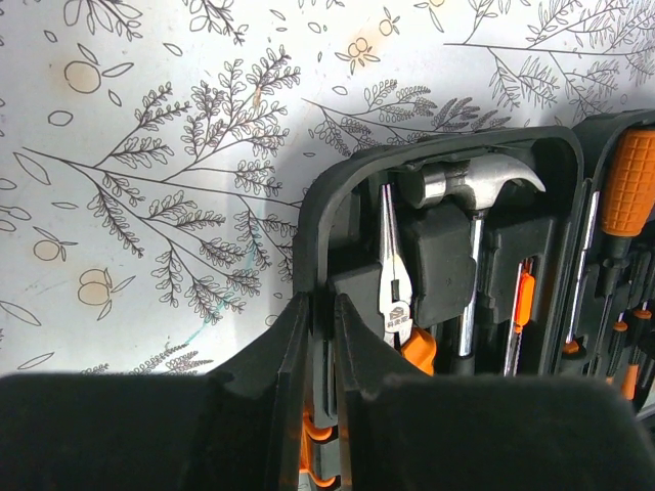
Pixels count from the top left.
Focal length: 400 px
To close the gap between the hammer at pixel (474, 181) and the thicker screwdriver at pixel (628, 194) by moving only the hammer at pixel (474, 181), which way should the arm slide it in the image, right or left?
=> right
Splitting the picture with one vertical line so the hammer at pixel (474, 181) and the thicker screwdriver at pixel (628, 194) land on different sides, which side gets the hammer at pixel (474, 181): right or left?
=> left
